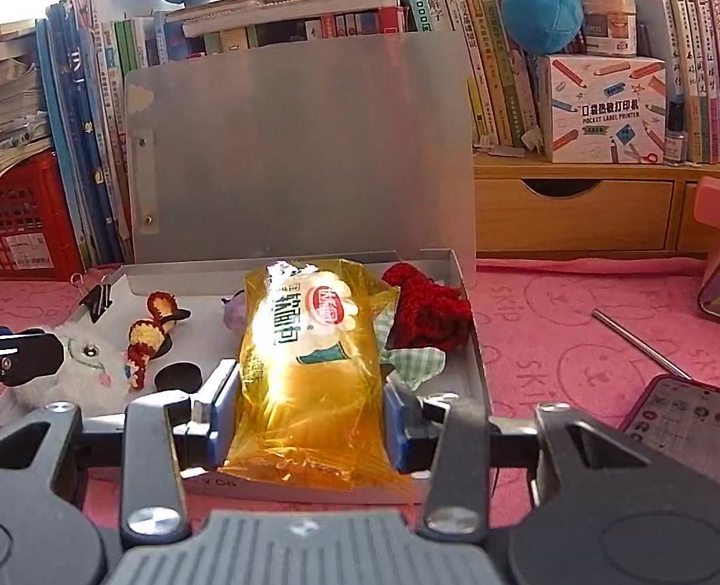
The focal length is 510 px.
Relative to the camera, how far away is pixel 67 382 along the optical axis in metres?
0.271

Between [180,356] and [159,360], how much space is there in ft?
0.054

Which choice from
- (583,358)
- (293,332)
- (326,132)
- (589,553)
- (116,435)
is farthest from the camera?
(326,132)

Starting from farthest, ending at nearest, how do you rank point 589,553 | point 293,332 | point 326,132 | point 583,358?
point 326,132 > point 583,358 > point 293,332 > point 589,553

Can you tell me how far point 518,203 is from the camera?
441 mm

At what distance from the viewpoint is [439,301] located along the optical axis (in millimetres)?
320

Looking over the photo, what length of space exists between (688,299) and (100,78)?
58.0 centimetres

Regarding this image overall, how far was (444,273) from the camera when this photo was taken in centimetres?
42.0

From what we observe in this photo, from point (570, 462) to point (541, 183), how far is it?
40.7 centimetres

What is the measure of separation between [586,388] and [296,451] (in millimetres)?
247

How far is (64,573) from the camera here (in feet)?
0.142

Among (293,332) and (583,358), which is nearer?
(293,332)

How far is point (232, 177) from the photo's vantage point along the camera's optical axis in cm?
44.0

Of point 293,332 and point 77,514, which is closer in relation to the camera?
point 77,514

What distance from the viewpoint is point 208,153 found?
43.5 cm

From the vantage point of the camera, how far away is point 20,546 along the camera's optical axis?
45 mm

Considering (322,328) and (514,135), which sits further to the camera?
(514,135)

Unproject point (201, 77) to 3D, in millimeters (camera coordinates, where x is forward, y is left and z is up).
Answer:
(416, 141, 193)

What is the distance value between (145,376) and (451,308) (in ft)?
0.698

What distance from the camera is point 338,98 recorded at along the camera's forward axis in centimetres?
41.1

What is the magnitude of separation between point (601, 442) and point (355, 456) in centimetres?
6.7

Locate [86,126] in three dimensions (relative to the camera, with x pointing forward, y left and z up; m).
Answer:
(0.434, 0.268, 0.161)

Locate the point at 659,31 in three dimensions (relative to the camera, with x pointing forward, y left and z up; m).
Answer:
(0.371, -0.287, 0.231)
